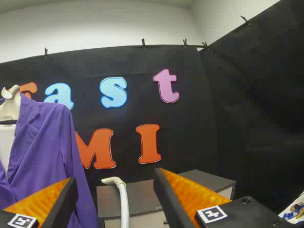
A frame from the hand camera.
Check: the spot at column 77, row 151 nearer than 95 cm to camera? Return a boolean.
True

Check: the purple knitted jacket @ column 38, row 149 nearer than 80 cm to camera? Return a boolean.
True

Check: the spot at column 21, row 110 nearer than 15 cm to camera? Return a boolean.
False

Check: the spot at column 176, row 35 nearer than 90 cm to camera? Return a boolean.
False

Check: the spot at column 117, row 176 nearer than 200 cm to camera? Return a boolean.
True

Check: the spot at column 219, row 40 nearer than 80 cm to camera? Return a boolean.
False

